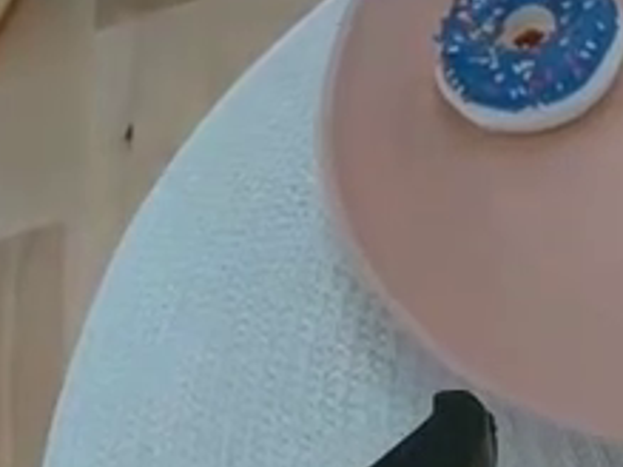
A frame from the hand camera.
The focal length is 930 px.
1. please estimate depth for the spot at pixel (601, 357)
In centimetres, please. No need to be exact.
Close to 19 cm.
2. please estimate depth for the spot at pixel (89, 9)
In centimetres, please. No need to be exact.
Close to 33 cm.
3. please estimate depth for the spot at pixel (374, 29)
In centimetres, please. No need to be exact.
Close to 24 cm.
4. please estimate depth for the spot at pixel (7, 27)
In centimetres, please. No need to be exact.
Close to 34 cm.
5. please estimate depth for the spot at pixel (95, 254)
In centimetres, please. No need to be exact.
Close to 27 cm.
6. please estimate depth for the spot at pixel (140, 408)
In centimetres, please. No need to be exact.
Close to 23 cm.
